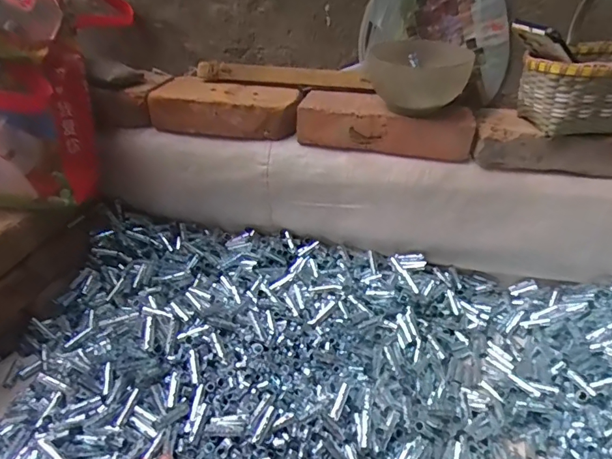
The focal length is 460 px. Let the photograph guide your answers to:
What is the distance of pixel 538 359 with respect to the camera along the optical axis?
599 millimetres

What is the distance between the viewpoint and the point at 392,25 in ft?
2.17

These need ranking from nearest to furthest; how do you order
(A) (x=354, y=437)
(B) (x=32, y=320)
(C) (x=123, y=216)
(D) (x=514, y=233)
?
(A) (x=354, y=437) < (B) (x=32, y=320) < (D) (x=514, y=233) < (C) (x=123, y=216)

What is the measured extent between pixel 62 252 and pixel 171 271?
15.7 cm

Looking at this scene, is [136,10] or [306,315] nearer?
[306,315]

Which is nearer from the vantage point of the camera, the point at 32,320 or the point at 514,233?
the point at 32,320

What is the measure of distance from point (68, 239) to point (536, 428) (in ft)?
2.21

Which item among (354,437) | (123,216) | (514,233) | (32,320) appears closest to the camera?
(354,437)

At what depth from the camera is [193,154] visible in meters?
0.68

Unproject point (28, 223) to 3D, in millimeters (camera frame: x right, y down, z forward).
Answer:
(-364, -7, 602)

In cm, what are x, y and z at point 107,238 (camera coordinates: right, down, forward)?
(-30.9, 1.4, 71.8)

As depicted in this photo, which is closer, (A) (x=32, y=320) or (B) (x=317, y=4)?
(A) (x=32, y=320)

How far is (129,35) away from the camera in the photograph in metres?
0.77

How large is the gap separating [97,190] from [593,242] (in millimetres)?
716

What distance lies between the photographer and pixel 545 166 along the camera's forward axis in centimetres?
59.9

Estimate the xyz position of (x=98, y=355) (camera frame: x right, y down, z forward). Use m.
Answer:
(-0.231, 0.139, 0.510)

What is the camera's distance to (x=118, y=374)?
1.626 feet

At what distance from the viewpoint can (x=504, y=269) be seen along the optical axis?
70.1 centimetres

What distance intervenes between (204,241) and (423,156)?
372 millimetres

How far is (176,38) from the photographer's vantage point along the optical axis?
74.9 cm

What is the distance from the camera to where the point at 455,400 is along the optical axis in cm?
53.5

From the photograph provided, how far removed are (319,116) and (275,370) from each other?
335 millimetres

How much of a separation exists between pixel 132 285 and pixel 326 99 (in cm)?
39.3
